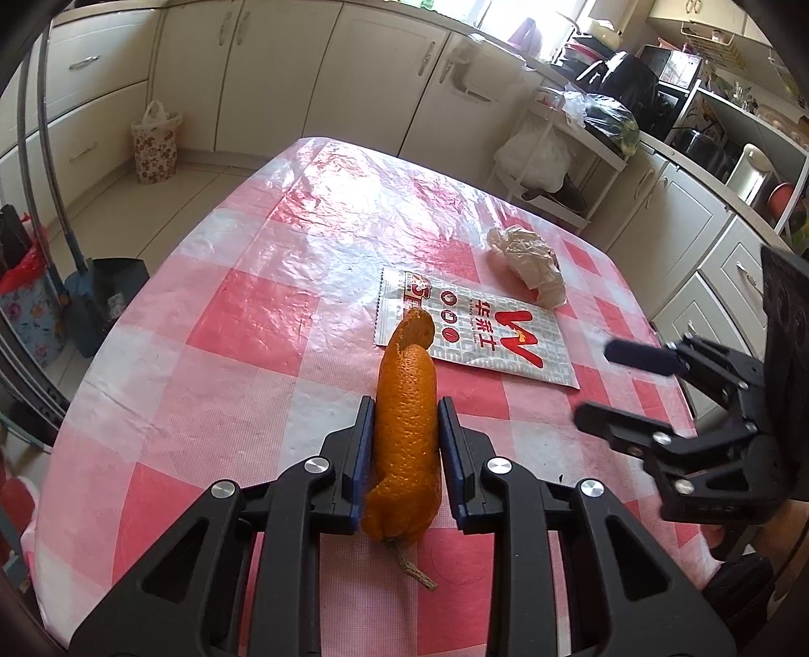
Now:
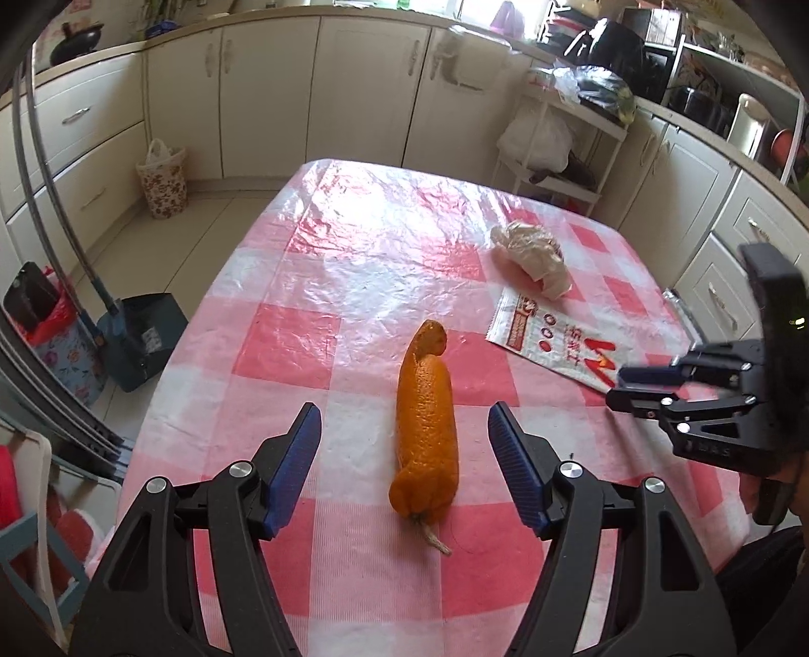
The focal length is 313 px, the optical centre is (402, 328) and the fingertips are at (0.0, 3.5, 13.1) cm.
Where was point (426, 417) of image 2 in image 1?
[409, 420]
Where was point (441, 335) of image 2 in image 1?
[428, 326]
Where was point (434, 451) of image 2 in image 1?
[418, 462]
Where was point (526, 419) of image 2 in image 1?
[516, 434]
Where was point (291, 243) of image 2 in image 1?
[275, 211]
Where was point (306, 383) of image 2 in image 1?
[272, 366]
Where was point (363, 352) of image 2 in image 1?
[341, 338]
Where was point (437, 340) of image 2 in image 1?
[424, 332]
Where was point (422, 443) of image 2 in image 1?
[404, 453]
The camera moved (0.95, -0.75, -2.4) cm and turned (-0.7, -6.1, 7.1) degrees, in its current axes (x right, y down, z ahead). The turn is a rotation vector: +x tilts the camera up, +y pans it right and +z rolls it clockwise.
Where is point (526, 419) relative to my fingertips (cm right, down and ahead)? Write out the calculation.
In image 1: (516, 434)
Lens distortion: small
Corrected for the turn = (516, 434) rotated by (0.7, 6.1, -7.1) degrees = (568, 417)
Parallax in x = 568 - 526 = 42 px
Pixels from centre = 568 - 402 = 166 px
Depth = (focal length * move right - pixels from centre * move ahead) / parallax = (313 * 0.95 - 166 * (-2.4)) / 42 = (297.35 - (-398.4)) / 42 = 695.75 / 42 = 16.6 cm
Right of the camera: about 7.1 cm
Down from the camera: about 5.3 cm
Offset = (right, down, depth) - fingertips = (7.1, 5.3, 16.6) - (0.0, 3.5, 13.1) = (7.1, 1.8, 3.5) cm
Between the fingers? no
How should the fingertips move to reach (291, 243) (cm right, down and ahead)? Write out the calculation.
In image 1: (275, 211)
Lens distortion: too large to triangulate
Depth by eye: about 22.9 cm
Right of the camera: about -8.8 cm
Down from the camera: about -6.7 cm
Offset = (right, down, depth) - fingertips = (-8.8, -6.7, 22.9) - (0.0, 3.5, 13.1) = (-8.8, -10.2, 9.8) cm
Between the fingers? no
